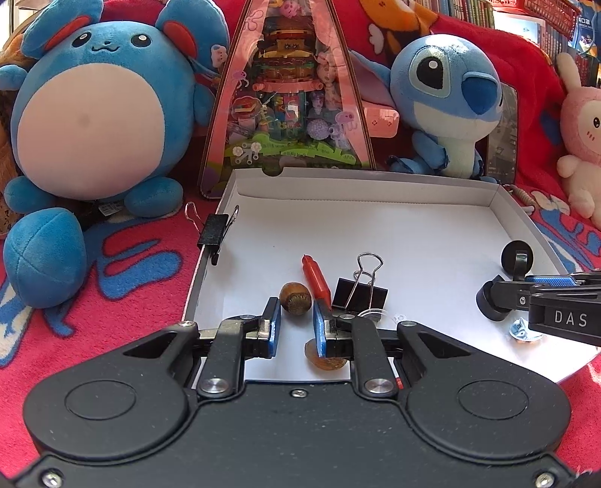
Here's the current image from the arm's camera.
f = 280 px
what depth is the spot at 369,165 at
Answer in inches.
10.4 in.
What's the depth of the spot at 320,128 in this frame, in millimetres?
245 mm.
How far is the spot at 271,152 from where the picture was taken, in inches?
10.1 in.
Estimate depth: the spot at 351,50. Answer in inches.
10.2 in.
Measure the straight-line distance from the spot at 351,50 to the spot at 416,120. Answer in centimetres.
10.7 cm.
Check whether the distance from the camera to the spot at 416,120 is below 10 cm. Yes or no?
No.
